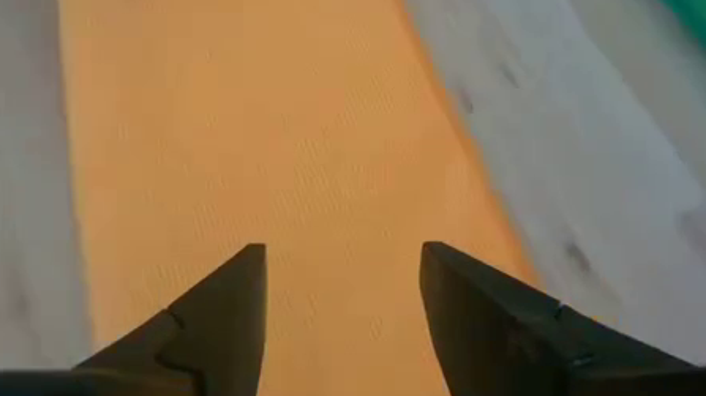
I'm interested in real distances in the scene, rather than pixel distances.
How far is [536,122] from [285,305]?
136 millimetres

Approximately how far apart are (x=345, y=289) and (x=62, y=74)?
0.137m

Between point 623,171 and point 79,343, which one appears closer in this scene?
point 79,343

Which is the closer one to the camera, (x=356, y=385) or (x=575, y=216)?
(x=356, y=385)

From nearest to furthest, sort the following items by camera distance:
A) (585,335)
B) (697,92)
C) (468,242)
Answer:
(585,335), (468,242), (697,92)

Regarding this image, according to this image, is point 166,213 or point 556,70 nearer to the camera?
point 166,213

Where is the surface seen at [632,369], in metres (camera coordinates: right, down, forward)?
(0.031, 0.019, 0.061)

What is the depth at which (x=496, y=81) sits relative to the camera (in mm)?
235

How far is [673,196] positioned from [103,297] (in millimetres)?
230

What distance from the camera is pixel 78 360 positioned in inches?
5.97

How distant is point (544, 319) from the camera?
7.4cm

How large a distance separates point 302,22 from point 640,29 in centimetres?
17.3

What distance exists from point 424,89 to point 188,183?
10.8 centimetres

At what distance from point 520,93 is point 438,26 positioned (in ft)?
0.159

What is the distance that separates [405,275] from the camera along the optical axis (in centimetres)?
18.9

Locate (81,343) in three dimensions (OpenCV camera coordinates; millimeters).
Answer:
(-86, 46, 154)

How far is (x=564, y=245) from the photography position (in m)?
0.209

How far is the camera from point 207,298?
0.075 m

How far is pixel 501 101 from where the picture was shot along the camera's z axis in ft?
0.756

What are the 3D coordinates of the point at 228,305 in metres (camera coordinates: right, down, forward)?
(-0.018, 0.016, 0.073)

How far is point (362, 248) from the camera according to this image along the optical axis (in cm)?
18.9

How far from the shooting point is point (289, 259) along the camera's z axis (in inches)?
7.10

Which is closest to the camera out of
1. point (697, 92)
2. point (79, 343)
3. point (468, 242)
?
point (79, 343)
